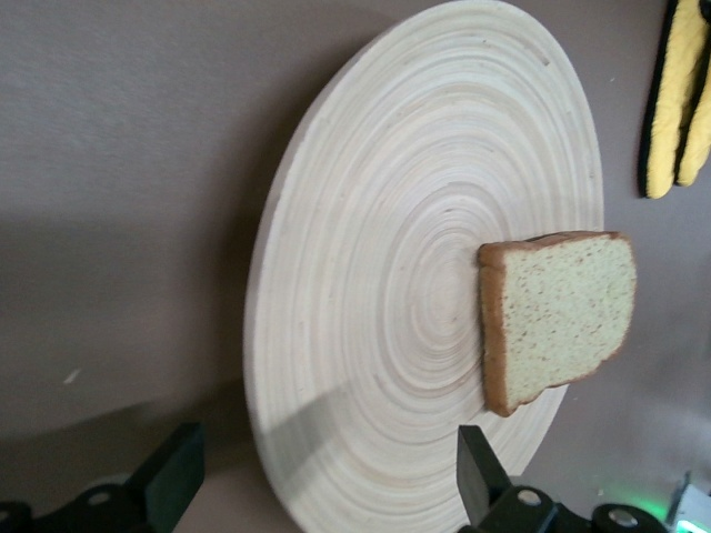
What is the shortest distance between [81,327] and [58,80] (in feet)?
0.257

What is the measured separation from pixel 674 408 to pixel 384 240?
92.8cm

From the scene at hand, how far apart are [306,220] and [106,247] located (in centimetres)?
6.8

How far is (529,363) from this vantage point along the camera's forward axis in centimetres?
28.7

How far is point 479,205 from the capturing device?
0.262m

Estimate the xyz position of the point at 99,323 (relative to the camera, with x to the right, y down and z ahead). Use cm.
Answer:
(-9.0, 1.8, 14.8)

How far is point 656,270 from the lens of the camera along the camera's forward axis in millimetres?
597

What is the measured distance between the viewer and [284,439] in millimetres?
166

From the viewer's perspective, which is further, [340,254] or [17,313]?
[340,254]

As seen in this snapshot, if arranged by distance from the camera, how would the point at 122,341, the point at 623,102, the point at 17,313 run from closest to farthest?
the point at 17,313, the point at 122,341, the point at 623,102

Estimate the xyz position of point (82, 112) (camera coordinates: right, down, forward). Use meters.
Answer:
(-0.087, -0.050, 0.135)

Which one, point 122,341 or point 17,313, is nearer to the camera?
point 17,313

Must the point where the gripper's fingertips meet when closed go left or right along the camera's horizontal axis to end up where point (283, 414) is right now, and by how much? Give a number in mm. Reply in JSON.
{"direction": "left", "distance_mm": 18}

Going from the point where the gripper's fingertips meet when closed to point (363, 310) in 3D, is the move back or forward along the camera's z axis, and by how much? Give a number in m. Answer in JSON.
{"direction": "forward", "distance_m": 0.043}

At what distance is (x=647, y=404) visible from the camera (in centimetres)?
68.6

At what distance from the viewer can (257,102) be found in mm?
172

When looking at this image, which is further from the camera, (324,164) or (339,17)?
(339,17)

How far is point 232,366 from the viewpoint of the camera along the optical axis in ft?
0.605

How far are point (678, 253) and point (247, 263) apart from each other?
72.5 cm

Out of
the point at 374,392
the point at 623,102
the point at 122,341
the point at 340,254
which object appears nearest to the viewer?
the point at 122,341

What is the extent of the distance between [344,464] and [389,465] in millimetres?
38

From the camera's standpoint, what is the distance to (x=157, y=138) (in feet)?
0.493

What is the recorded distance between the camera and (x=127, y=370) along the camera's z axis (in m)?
0.156

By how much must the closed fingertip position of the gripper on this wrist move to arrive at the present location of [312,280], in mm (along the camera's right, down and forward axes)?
(-8, -59, 6)

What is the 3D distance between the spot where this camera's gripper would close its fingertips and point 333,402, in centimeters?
3.1

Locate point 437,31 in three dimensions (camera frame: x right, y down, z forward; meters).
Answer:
(0.033, -0.102, 0.181)

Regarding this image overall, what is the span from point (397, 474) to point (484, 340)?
0.344ft
